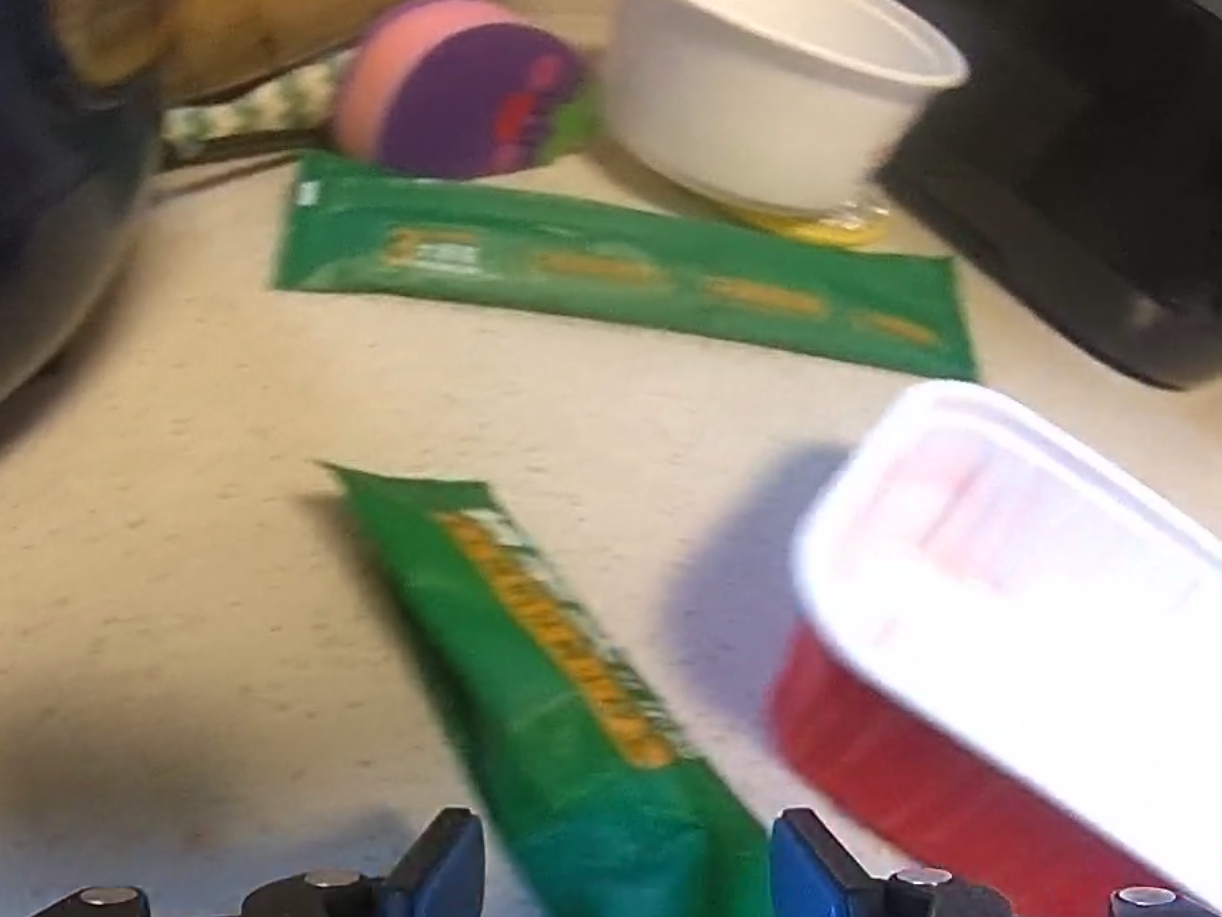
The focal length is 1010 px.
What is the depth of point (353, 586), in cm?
22.5
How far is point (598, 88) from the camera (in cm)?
36.2
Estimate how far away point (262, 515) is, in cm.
22.9
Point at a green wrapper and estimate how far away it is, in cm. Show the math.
Location: (645, 857)
Endpoints: (511, 852), (685, 737)
Apparent span = √((685 − 511)² + (852 − 737)²) = 209 px
Physical span ≈ 4.1 cm
Distance = focal length × physical span ÷ apparent span = 1010 × 4.1 ÷ 209 = 19.8 cm
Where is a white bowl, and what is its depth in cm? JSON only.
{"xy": [767, 82], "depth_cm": 31.4}
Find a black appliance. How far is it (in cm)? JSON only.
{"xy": [1183, 119], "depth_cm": 33.7}
